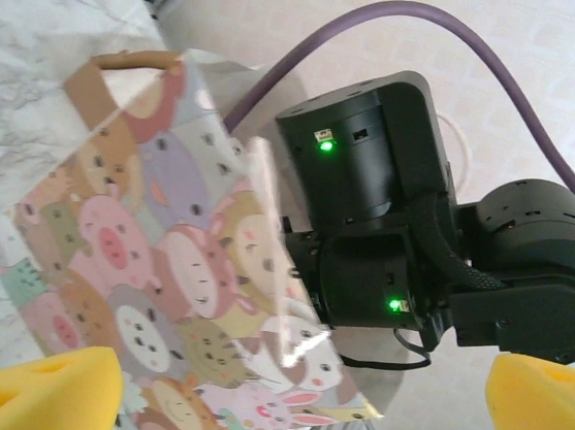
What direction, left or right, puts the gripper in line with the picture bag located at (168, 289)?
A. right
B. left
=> B
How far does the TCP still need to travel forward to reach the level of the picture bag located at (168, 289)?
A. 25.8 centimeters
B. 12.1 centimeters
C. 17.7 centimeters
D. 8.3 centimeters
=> B
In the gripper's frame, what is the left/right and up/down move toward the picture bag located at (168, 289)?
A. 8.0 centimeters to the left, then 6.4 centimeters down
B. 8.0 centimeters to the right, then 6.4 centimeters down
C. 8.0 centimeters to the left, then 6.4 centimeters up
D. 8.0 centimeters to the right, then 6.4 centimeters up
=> A
